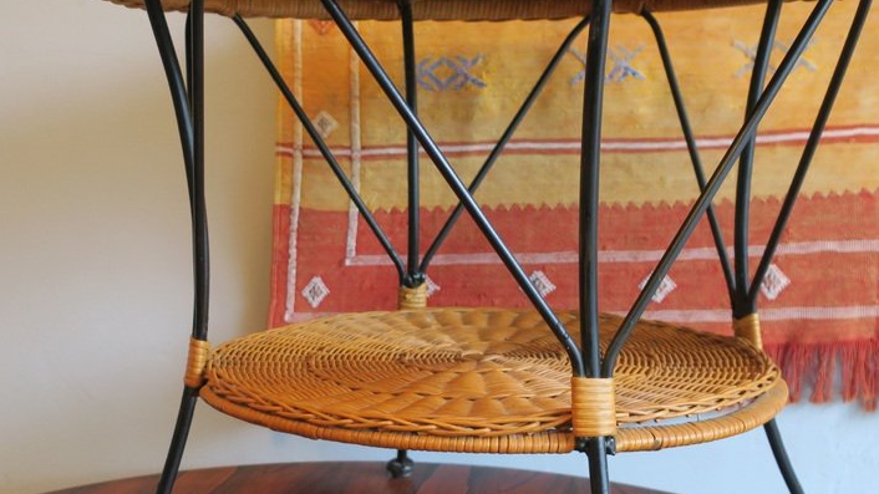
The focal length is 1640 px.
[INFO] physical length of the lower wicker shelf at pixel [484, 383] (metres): 0.414
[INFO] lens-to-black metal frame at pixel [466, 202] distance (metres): 1.049
